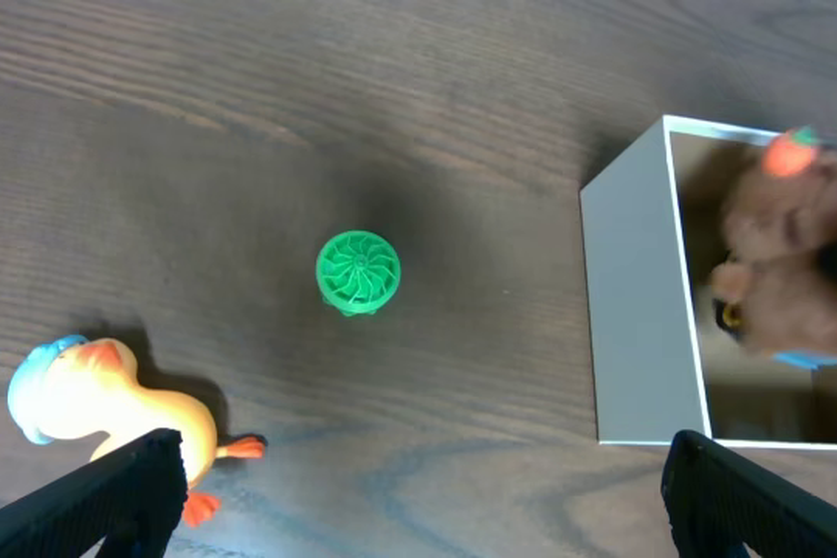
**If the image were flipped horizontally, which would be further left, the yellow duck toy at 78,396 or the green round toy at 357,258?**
the green round toy

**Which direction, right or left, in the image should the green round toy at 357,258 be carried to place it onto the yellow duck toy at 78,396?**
left

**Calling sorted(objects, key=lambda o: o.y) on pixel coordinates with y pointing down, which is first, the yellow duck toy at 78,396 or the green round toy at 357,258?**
the green round toy

